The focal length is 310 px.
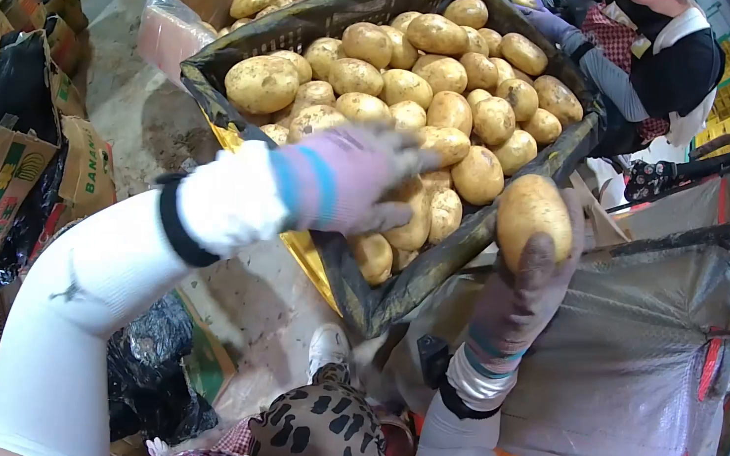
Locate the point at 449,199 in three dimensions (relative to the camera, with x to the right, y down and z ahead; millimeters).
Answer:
(102, -35, 359)

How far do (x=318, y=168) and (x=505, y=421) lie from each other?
1.174 ft

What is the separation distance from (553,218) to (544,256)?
0.107 feet

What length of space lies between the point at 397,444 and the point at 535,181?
0.691 meters

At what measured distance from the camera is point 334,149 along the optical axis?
222 mm

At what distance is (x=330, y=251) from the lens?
0.274 m

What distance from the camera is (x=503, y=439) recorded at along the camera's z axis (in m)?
0.292

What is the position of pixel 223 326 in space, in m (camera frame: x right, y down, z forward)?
(-0.343, 0.235, 0.652)

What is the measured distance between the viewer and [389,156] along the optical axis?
0.239 m

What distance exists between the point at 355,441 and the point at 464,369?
0.125 metres

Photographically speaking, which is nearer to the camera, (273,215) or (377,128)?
(273,215)

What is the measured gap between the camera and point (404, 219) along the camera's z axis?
27.8 centimetres

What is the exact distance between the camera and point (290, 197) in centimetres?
18.7

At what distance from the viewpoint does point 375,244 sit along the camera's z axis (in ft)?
1.059

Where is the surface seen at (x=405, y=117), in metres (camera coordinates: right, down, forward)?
(0.055, -0.150, 0.393)

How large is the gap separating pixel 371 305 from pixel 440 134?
0.223 m

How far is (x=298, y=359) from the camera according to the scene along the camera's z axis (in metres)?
0.672

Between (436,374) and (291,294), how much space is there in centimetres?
46.8

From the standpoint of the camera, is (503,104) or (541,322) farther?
(503,104)

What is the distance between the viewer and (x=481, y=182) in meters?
0.380

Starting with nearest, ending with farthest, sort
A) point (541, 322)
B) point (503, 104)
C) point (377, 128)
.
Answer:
point (541, 322)
point (377, 128)
point (503, 104)

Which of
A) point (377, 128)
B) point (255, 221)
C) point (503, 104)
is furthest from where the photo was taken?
point (503, 104)

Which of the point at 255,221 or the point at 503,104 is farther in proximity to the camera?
the point at 503,104
